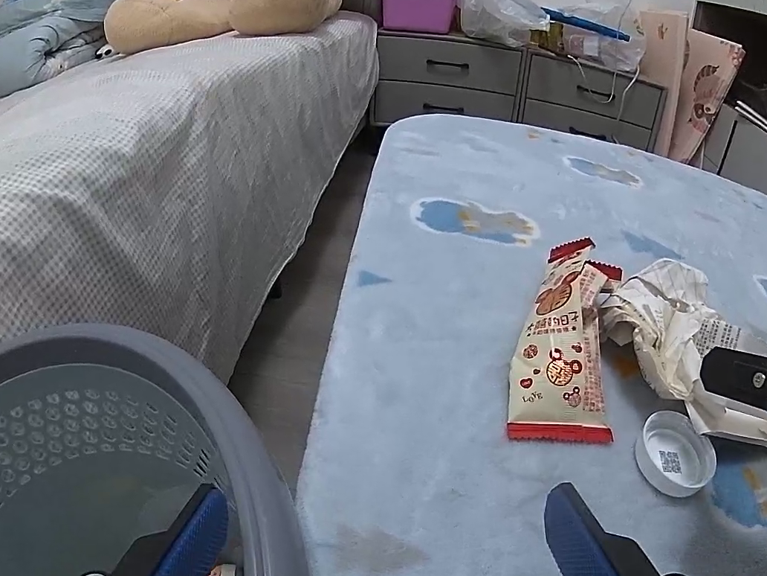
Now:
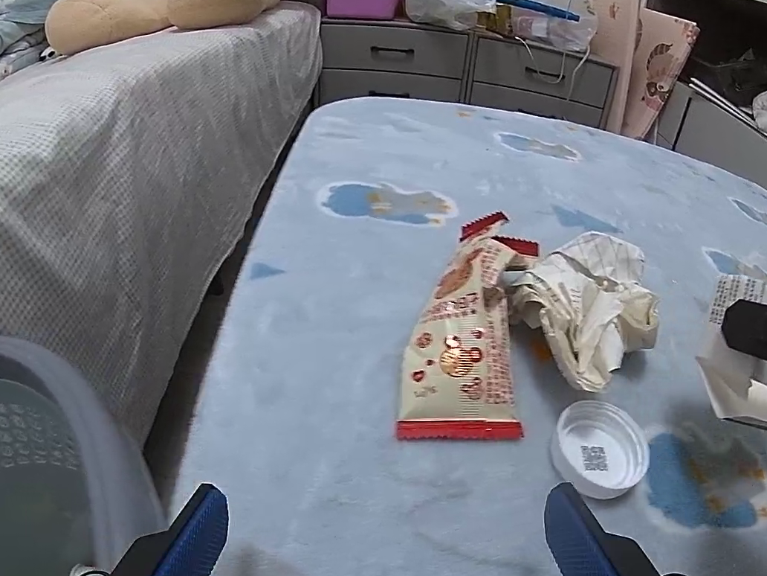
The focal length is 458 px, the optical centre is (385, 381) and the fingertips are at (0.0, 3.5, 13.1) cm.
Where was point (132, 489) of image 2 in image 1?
[266, 475]
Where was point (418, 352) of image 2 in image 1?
[525, 362]
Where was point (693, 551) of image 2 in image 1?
[746, 548]
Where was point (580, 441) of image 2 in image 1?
[659, 446]
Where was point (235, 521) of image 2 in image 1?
[362, 509]
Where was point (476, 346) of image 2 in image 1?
[576, 359]
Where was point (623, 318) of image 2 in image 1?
[699, 336]
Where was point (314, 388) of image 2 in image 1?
[428, 391]
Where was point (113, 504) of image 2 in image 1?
[255, 489]
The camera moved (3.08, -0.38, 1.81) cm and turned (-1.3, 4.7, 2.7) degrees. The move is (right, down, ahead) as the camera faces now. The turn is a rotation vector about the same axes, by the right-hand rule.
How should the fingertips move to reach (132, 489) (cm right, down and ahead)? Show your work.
In image 1: (266, 475)
Lens distortion: too large to triangulate
Estimated depth ≈ 12.4 cm
Right of the camera ≈ -7.9 cm
Down from the camera ≈ 3.4 cm
Offset = (right, down, depth) − fingertips = (-7.9, 3.4, 12.4) − (0.0, 3.5, 13.1) = (-7.9, -0.1, -0.7) cm
Would closing now pinch that exact spot? no
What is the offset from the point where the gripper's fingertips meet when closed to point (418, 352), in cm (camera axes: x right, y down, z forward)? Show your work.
In image 1: (525, 362)
Lens distortion: small
With the camera's turn undone = (525, 362) rotated by (1.3, -4.7, -2.7) degrees = (484, 347)
Parallax in x = 484 − 418 = 66 px
Pixels from centre = 484 − 385 = 99 px
Depth = (focal length × move right − pixels from centre × move ahead) / parallax = (458 × 3.08 − 99 × 1.81) / 66 = (1410.64 − 179.19) / 66 = 1231.45 / 66 = 18.7 cm
Right of the camera = (x − centre x) × depth / focal length = (418 − 385) × 18.7 / 458 = 1.3 cm
Down from the camera = (y − centre y) × depth / focal length = (352 − 381) × 18.7 / 458 = -1.2 cm
Offset = (right, down, depth) − fingertips = (1.3, -1.2, 18.7) − (0.0, 3.5, 13.1) = (1.3, -4.7, 5.6) cm
Would closing now pinch that exact spot? no
